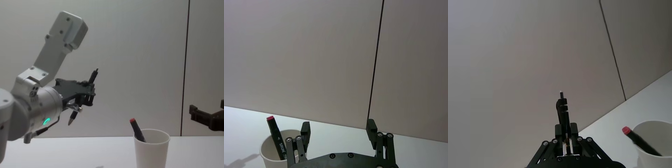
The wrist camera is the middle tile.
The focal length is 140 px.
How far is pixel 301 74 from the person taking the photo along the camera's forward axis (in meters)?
0.492

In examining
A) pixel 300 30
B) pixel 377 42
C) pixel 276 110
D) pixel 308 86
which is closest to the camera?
pixel 377 42

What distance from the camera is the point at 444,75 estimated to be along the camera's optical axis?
395 millimetres

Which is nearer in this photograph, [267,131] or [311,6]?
[311,6]

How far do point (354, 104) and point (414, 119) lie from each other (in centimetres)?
20.7

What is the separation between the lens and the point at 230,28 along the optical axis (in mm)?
484

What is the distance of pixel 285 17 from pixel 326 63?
7.63 inches

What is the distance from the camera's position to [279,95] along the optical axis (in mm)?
537

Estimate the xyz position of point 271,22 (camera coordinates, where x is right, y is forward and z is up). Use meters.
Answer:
(-0.210, 0.451, 0.204)

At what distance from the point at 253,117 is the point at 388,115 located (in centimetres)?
50.9

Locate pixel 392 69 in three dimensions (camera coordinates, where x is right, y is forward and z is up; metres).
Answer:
(0.175, 0.423, 0.044)

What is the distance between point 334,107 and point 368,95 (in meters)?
0.132

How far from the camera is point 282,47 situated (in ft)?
1.550

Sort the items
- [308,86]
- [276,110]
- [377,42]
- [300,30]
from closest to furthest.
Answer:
[377,42]
[300,30]
[308,86]
[276,110]

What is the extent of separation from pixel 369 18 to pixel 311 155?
428 mm

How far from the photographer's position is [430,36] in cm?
37.2

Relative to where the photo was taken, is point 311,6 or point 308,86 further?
point 308,86

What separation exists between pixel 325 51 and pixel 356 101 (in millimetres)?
199

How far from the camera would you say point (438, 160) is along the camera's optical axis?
1.303ft

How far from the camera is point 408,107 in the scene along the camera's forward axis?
45.0cm

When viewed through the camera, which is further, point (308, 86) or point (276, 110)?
point (276, 110)

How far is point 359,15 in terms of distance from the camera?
1.298 ft

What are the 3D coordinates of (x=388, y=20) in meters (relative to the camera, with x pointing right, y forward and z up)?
(0.149, 0.384, 0.178)
